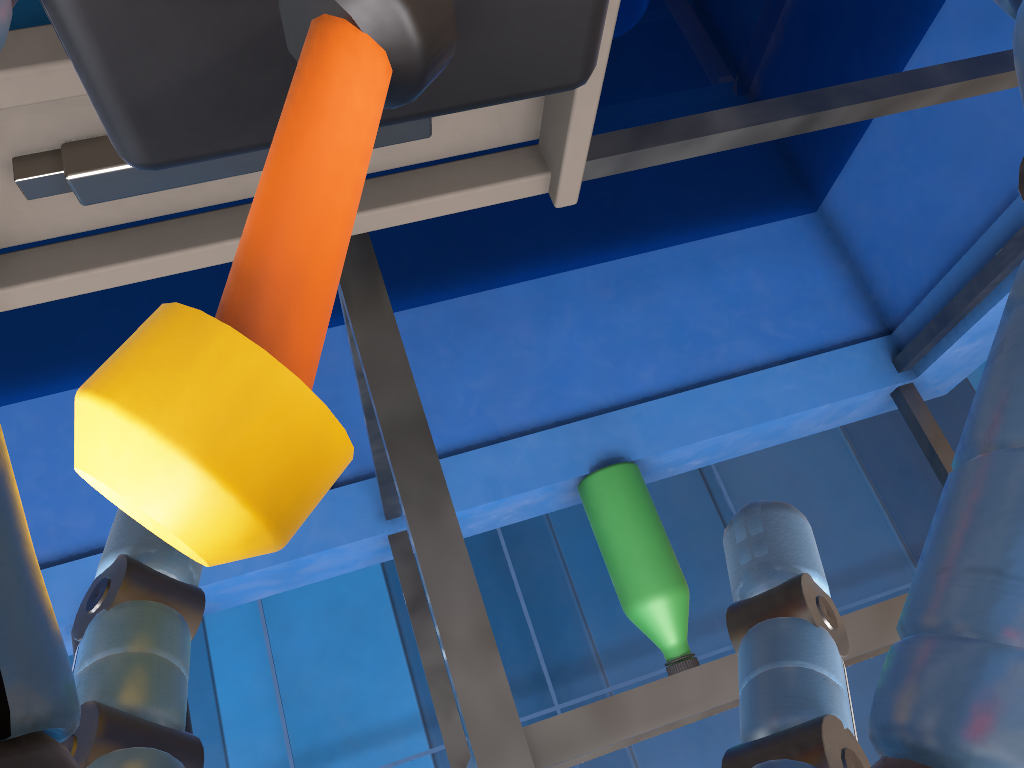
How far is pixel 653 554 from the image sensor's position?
84.7cm

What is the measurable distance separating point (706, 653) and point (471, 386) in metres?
0.758

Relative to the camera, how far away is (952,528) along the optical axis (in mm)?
53

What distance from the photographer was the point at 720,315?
1.010m

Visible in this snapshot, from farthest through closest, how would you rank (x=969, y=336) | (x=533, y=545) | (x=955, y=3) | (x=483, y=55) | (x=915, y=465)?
(x=915, y=465) > (x=533, y=545) > (x=969, y=336) > (x=955, y=3) > (x=483, y=55)

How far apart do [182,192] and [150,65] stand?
0.202m

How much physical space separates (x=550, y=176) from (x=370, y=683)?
115.8cm

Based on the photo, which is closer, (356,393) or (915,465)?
(356,393)

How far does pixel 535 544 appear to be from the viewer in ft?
4.909

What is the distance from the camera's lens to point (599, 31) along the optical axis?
0.678 ft

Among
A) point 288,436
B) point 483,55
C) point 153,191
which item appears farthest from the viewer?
point 153,191

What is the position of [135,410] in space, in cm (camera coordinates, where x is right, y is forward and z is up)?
(-5.0, 11.4, -0.4)

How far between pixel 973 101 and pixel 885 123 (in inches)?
5.01

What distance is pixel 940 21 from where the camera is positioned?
0.828 meters

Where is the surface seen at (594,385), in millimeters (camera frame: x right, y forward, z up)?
(92, 956, -2)

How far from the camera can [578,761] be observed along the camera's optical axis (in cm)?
78.2

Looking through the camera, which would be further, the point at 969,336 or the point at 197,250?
the point at 969,336

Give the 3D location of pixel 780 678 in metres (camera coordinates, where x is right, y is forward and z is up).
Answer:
(0.044, 0.140, -0.048)

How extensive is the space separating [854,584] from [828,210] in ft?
2.435

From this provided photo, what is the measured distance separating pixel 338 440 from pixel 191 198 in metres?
0.279

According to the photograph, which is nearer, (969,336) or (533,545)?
(969,336)

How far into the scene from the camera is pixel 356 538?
0.849 metres

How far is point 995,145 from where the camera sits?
802mm
